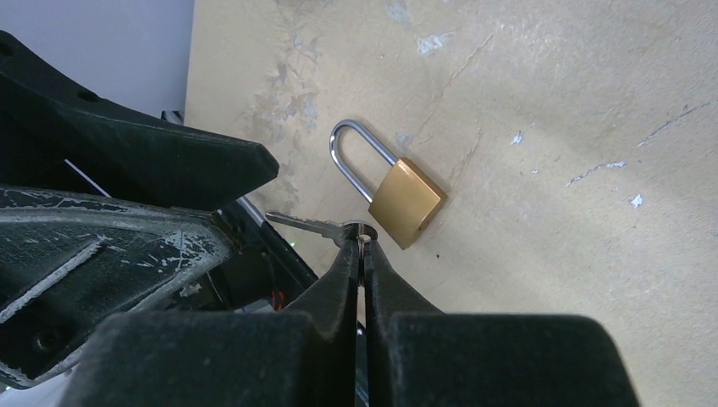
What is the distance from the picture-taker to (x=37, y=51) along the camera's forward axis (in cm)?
39.9

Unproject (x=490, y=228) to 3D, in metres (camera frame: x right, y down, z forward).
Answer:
(0.084, 0.013, 0.249)

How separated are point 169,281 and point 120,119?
0.230 ft

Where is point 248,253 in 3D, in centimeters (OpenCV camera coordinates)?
(-13.0, 4.9, 40.8)

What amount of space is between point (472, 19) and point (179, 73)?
0.445 meters

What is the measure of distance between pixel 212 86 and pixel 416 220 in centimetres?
32.8

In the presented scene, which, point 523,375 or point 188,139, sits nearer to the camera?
point 523,375

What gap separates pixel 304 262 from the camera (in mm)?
401

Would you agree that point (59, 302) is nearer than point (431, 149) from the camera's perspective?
Yes

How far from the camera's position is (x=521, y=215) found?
0.232 metres

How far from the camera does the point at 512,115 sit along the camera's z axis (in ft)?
0.730

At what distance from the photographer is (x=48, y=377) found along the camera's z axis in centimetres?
11.6

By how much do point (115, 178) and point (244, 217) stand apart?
304 millimetres

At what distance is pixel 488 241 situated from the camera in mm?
251

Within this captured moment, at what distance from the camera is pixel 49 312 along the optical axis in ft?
0.378

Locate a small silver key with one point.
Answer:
(309, 225)

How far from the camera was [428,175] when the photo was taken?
27.2cm

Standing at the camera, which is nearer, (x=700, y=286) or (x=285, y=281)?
(x=700, y=286)
